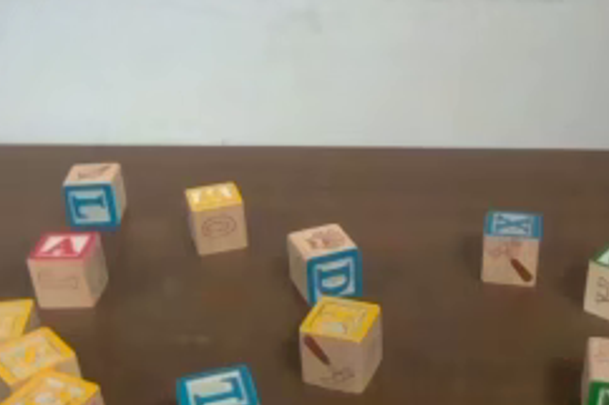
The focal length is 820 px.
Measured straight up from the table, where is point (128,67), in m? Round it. 0.06 m
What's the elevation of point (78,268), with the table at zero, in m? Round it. 0.02 m
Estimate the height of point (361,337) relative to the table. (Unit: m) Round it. 0.03 m
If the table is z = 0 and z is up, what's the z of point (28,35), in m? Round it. 0.09 m
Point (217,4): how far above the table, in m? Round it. 0.11 m
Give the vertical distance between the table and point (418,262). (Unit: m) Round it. 0.00 m
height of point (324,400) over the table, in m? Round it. 0.00 m
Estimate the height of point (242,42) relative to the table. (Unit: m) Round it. 0.08 m
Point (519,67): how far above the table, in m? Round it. 0.06 m
